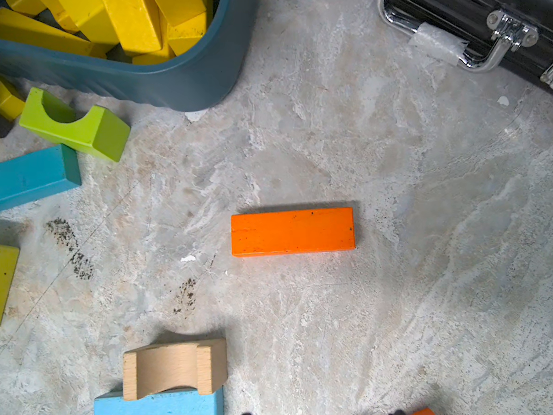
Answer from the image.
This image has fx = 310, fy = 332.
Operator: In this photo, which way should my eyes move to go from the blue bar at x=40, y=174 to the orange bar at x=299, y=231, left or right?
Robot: right
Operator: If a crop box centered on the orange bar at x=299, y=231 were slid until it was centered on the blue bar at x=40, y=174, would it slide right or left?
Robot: left
